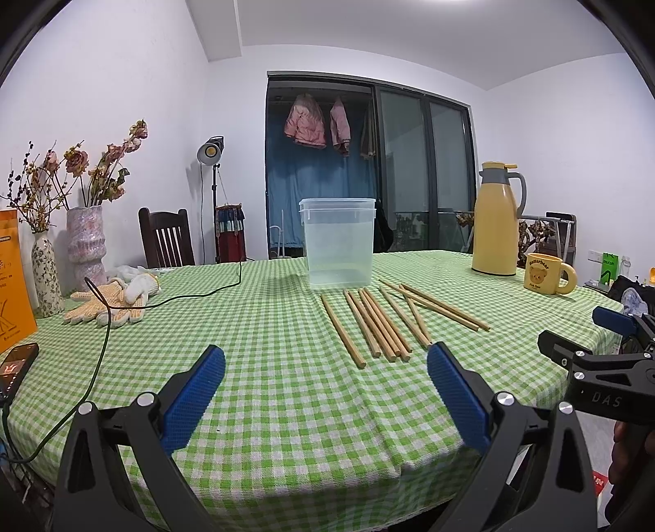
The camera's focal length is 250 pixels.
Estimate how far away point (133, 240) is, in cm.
89.1
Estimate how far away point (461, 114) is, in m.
2.27
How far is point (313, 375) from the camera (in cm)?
22.1
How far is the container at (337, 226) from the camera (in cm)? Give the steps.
Physical size: about 13.4 cm
Opposite edges: (305, 244), (372, 241)
Apparent size = sqrt((372 - 305)^2 + (244 - 241)^2) = 67 px
Distance from the camera = focal length * physical size / apparent size = 250 * 13.4 / 67 = 50.0 cm
